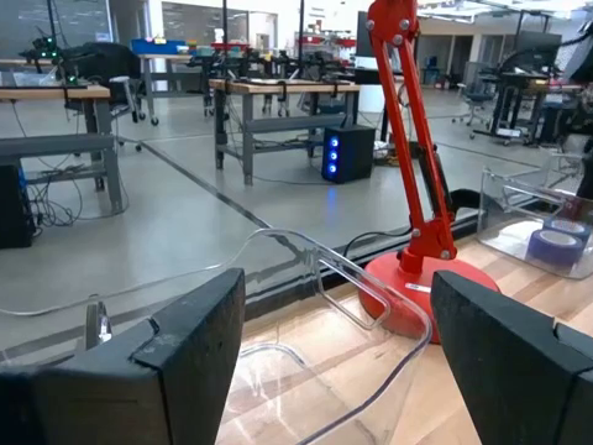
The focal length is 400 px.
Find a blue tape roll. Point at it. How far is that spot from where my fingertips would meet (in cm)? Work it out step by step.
Where the fingertips would meet: pixel (344, 296), depth ~ 11.0 cm
Blue tape roll: pixel (556, 247), depth ~ 52.0 cm
Forward = object depth - fingertip depth = 52.0 - 11.0 = 41.0 cm
Right of the fingertips ~ 31.6 cm
Down from the fingertips ~ 0.9 cm
Distance = sqrt(forward**2 + right**2 + down**2) = sqrt(41.0**2 + 31.6**2 + 0.9**2) = 51.8 cm
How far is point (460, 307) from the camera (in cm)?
9.1
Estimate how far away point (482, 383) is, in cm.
8.3
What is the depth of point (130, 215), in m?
2.869
